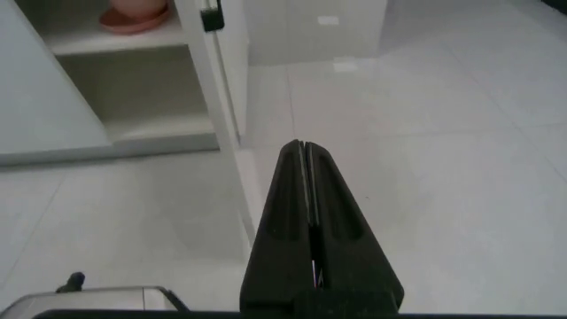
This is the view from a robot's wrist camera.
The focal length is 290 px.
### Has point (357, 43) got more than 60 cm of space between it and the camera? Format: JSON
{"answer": true}

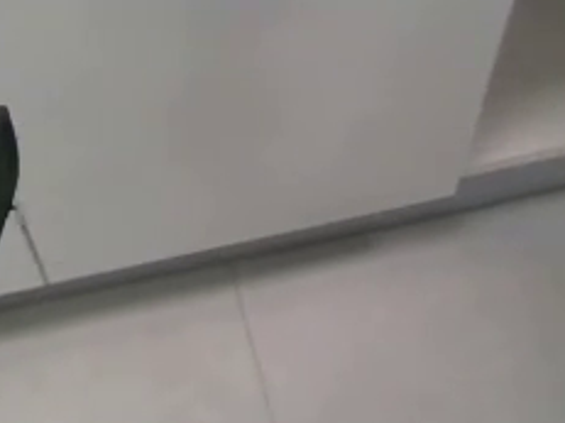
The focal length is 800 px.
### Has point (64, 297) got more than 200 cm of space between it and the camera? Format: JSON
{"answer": false}

